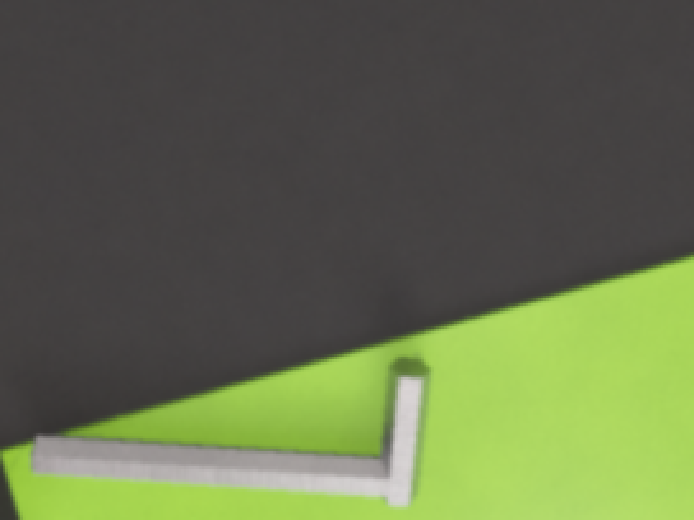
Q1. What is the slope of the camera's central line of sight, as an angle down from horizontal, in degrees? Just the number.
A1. 65

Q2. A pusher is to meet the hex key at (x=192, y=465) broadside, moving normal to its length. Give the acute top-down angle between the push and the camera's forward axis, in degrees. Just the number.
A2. 3

